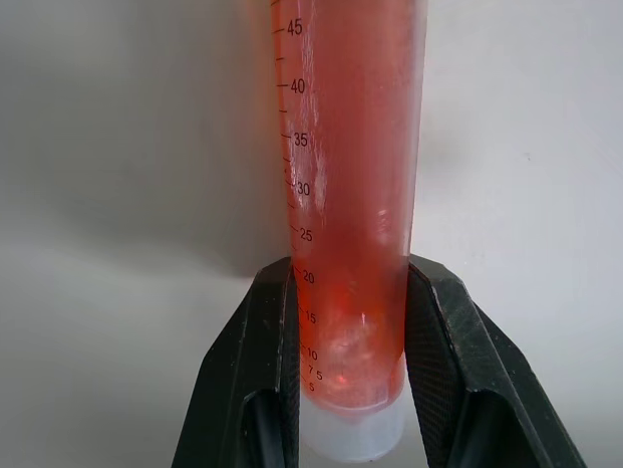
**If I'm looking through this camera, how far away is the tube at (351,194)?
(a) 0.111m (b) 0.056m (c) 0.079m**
c

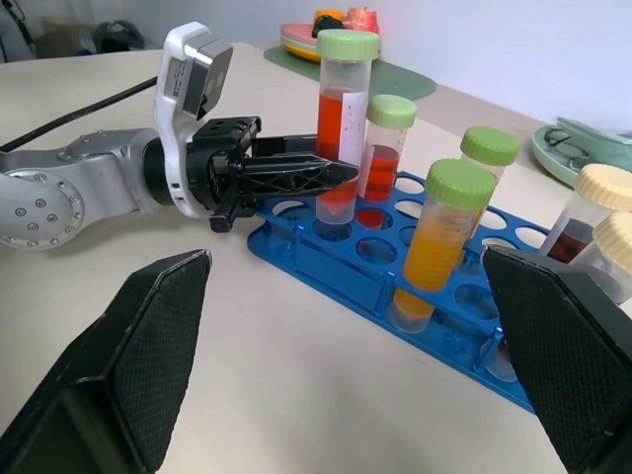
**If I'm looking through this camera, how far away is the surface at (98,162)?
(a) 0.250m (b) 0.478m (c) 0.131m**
a

